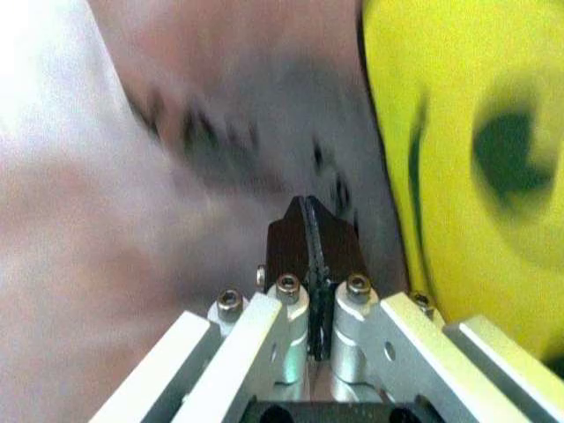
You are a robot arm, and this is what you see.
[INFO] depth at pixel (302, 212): 13.3 centimetres
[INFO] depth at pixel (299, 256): 10.9 centimetres
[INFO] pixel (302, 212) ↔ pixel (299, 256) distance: 2.7 centimetres
